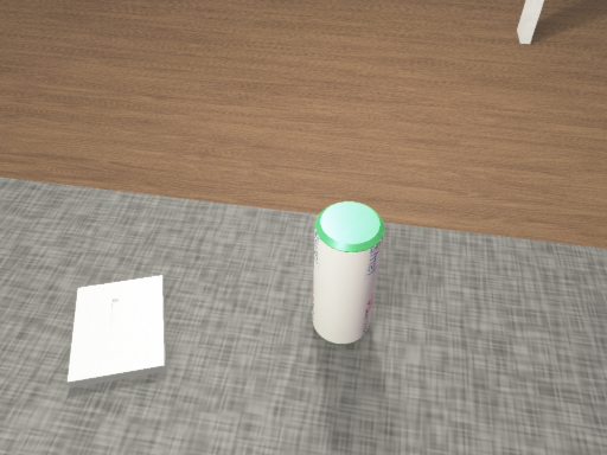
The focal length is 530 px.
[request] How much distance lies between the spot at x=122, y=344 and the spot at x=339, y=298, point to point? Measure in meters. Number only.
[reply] 0.199
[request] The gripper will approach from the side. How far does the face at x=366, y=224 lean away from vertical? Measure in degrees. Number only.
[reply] 90
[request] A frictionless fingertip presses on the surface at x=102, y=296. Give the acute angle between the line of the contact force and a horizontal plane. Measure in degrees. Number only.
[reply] 90
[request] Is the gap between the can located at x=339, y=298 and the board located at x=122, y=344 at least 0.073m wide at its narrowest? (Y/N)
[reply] Y.
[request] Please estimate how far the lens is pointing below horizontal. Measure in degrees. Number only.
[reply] 46
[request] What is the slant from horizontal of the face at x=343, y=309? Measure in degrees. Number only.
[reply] 90
